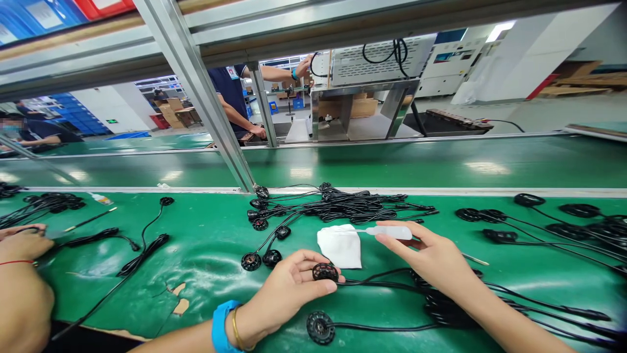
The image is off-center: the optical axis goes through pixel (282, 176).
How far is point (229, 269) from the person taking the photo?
0.314 meters

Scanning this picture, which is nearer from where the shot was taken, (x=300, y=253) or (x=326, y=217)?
(x=300, y=253)

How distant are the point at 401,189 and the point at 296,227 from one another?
0.345m

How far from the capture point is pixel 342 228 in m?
0.349

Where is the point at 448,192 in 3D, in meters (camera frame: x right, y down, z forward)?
(0.468, 0.060, 0.434)

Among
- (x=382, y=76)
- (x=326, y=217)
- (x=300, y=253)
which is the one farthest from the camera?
(x=382, y=76)

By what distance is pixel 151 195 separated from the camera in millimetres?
617

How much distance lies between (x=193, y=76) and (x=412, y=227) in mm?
487

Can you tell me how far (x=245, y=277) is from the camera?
29.6cm

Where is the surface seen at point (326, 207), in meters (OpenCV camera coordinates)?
(0.111, 0.103, 0.390)

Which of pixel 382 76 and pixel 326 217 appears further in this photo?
pixel 382 76

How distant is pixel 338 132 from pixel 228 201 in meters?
0.834

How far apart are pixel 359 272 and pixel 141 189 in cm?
84.9

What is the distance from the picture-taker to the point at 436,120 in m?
1.030

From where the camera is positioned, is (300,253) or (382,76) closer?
(300,253)

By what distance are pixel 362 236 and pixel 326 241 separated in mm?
82

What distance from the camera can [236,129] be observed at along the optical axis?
4.106 feet

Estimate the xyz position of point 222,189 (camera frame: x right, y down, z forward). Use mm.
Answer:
(-221, 63, 565)

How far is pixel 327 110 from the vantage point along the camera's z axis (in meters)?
1.167

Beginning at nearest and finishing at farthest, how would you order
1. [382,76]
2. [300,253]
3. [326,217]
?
1. [300,253]
2. [326,217]
3. [382,76]

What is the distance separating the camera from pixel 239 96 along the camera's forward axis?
3.585ft

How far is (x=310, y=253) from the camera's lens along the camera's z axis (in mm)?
259

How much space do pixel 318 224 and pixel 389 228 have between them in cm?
16.7
